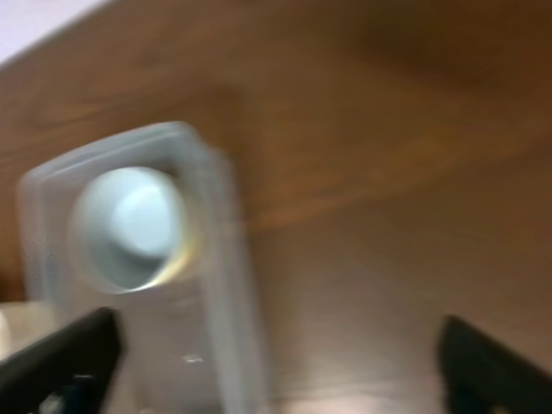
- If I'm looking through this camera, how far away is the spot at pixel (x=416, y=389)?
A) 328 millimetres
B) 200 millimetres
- A)
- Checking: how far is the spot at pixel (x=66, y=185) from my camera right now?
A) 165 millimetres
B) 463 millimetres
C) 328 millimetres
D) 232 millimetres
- B)
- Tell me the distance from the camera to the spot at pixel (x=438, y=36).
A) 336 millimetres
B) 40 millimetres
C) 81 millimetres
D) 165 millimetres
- A)
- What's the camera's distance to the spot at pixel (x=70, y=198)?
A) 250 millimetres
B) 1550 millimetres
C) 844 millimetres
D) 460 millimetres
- D)
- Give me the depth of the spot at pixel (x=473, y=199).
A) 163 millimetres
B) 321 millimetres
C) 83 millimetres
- B)
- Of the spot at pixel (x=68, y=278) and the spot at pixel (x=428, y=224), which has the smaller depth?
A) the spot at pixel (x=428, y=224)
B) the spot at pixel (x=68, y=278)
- A)
